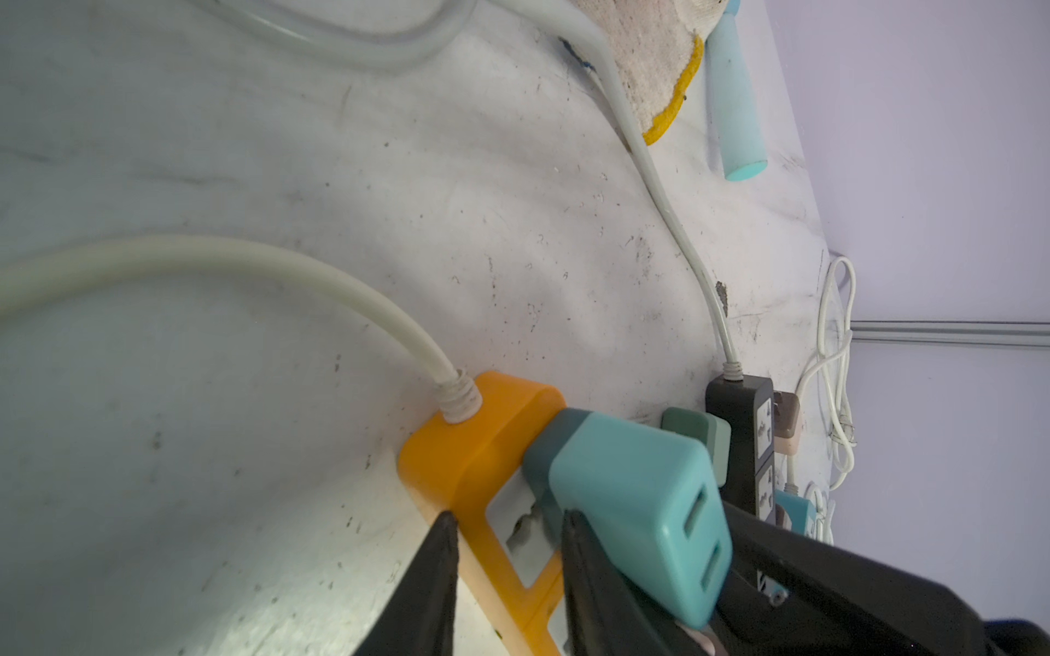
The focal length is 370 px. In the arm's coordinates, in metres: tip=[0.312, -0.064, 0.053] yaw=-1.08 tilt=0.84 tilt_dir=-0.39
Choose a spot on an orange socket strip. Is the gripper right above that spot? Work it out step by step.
Orange socket strip: at (471, 447)
Going straight down, the gripper lands at: (488, 520)
Error right in the image ≈ -0.004 m
Error up in the image ≈ 0.019 m
Image right, in the arm's axes = (cos(yaw), sin(yaw)) = (cos(-1.08), sin(-1.08)) = (0.471, -0.882)
Image up, in the arm's axes = (-sin(yaw), cos(yaw)) = (0.882, 0.471)
Move = error right × image right + error up × image up = -0.004 × (0.471, -0.882) + 0.019 × (0.882, 0.471) = (0.015, 0.012) m
Goal = tip + move = (0.312, -0.064) + (0.015, 0.012) = (0.327, -0.052) m
Length of the move = √(0.015² + 0.012²) = 0.019 m
Lined up (within 0.02 m)? 0.019 < 0.02, so yes
